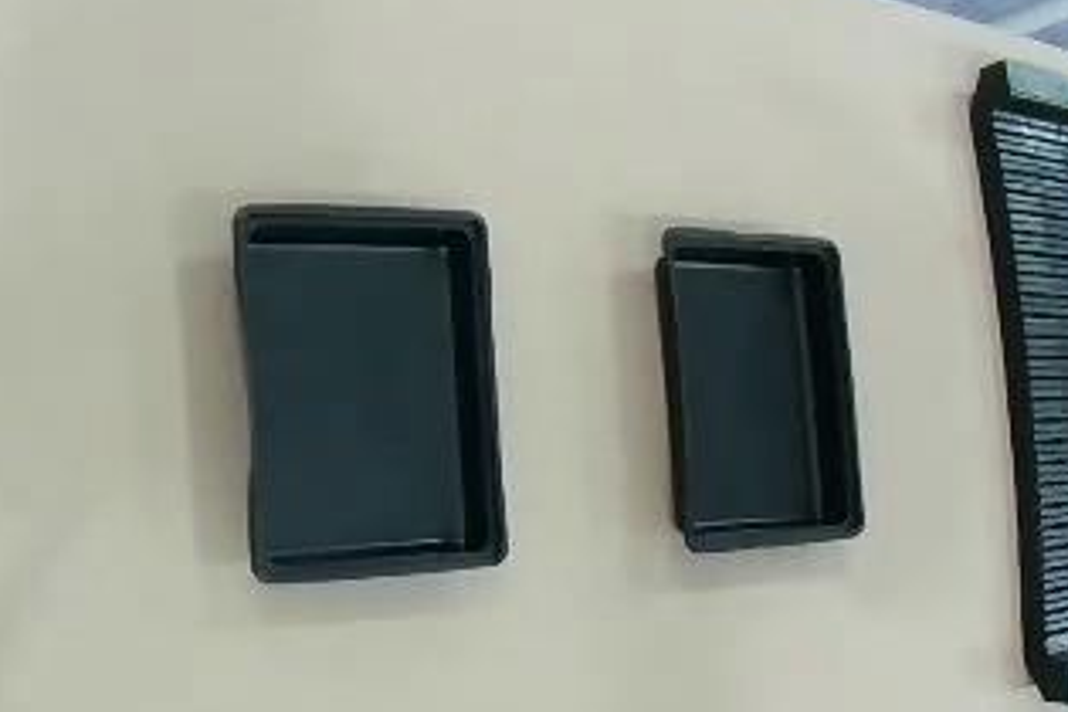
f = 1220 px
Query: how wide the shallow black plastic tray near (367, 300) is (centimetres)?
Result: Around 12.9 cm, I'd say.
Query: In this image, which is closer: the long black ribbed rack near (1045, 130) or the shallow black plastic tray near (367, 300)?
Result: The shallow black plastic tray, it seems.
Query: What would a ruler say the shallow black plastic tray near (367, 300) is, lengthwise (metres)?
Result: close to 0.189 m
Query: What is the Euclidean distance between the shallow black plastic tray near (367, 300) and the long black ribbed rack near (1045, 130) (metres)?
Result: approx 0.592 m
